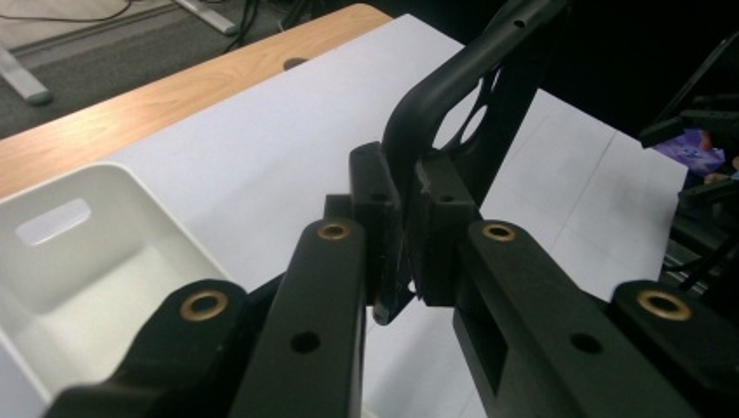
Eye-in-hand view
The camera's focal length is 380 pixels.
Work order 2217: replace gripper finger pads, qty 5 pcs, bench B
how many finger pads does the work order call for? 5 pcs
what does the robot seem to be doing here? gripping a black curved part
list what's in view black gripper, black curved part, white bin, white sheets, wooden table
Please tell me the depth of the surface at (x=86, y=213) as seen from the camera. 320mm
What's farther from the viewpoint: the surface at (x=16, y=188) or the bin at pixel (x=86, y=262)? the surface at (x=16, y=188)
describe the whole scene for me A black gripper is over a wooden table partly covered with white sheets, with a black curved part at its fingertips. A white bin with a handle slot sits on the left. Gray flooring and table legs show at the top left, and the right side is dark with some black hardware and a bit of purple.
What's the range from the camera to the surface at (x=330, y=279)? 68mm
